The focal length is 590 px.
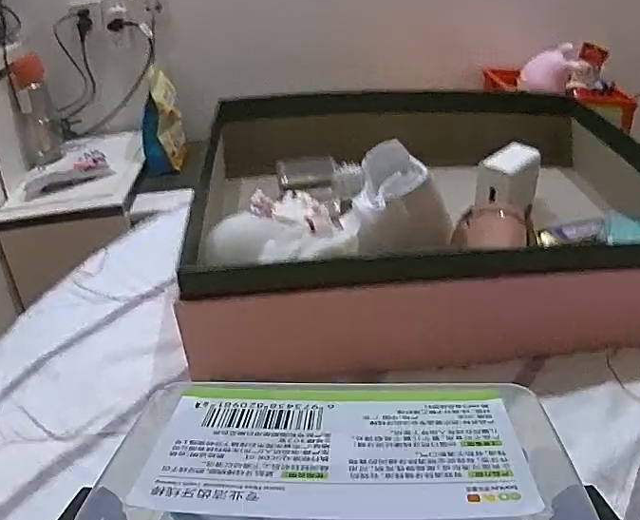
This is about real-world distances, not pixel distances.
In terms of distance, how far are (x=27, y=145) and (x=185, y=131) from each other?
39.2 centimetres

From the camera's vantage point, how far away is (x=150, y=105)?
1171mm

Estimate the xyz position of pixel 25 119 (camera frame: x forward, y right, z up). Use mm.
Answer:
(1203, -674, 340)

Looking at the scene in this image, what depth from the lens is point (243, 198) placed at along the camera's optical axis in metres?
0.397

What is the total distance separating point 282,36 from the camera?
130.1 centimetres

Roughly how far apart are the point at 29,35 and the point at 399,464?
146.5cm

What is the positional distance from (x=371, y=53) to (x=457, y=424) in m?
1.341

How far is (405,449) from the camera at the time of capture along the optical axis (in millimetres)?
100

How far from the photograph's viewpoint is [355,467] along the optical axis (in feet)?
0.313

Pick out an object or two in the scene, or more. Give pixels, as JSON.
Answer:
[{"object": "clear plastic box", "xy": [347, 466]}]

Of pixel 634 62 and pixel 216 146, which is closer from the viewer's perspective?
pixel 216 146

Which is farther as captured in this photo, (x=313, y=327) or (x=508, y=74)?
(x=508, y=74)

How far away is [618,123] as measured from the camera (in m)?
1.217

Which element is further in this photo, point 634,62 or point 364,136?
point 634,62

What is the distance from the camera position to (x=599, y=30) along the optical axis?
1.318m

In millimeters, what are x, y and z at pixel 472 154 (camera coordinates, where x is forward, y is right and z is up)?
(441, 118, 84)

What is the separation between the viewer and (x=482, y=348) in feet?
0.826

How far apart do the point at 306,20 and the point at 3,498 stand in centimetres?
127.6
